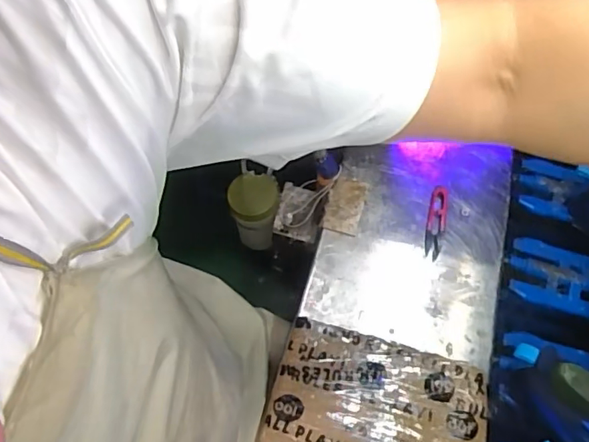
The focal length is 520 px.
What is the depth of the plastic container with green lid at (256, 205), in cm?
81.3
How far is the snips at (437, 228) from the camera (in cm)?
69.6
